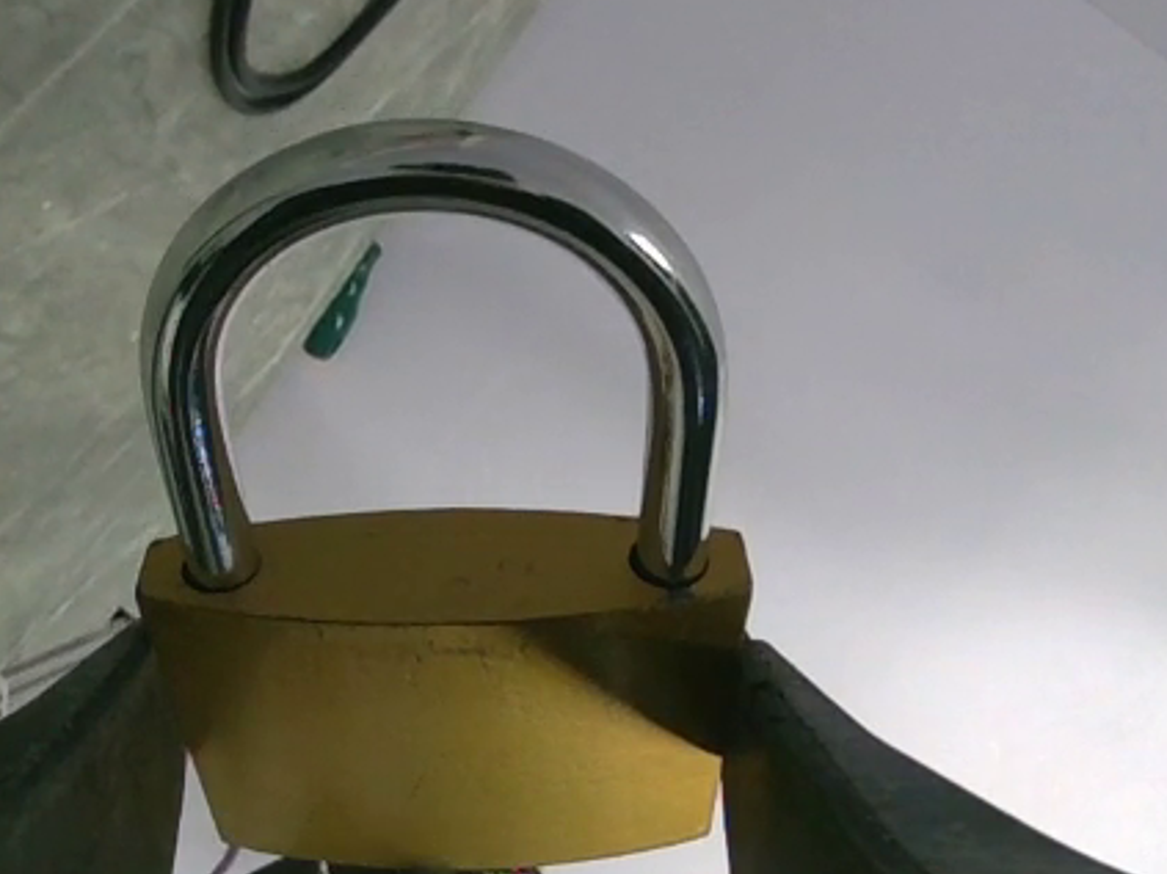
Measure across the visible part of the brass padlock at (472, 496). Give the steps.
Real span ≈ 5.5 cm
Edge pixels: (172, 496), (704, 496)
Span in the image = 704 - 172 = 532 px
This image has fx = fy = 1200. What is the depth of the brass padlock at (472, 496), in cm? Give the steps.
Distance = focal length · real span / span in the image = 1200 · 5.5 / 532 = 12.4 cm
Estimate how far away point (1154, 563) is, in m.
0.795
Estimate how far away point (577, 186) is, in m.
0.101
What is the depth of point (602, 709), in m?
0.138
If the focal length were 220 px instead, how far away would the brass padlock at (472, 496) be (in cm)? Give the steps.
Distance = focal length · real span / span in the image = 220 · 5.5 / 532 = 2.3 cm
